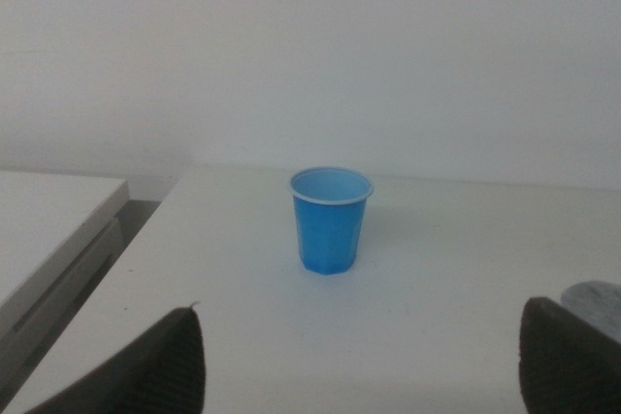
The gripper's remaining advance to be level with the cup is 29 cm.
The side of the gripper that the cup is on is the left.
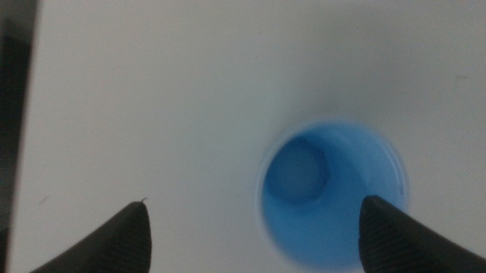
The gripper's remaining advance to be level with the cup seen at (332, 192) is 11 cm.
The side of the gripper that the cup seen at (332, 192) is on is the right.
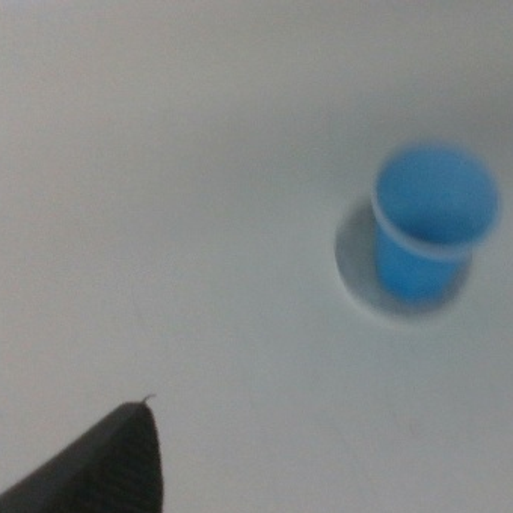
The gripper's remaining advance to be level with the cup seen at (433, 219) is 29 cm.
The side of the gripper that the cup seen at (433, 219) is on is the right.
